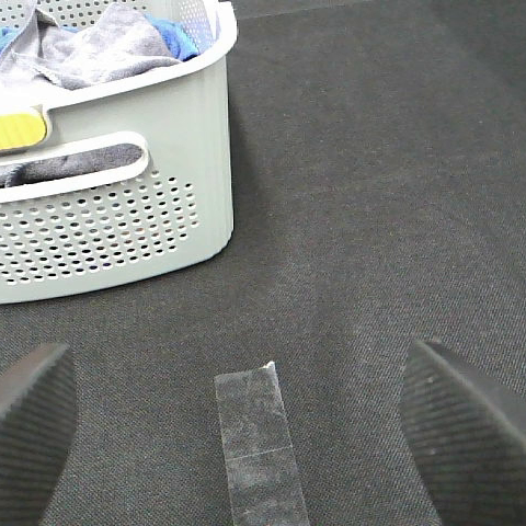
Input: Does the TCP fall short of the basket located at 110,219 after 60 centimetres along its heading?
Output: nope
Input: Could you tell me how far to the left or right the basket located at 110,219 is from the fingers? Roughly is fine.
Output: It's 3 inches left.
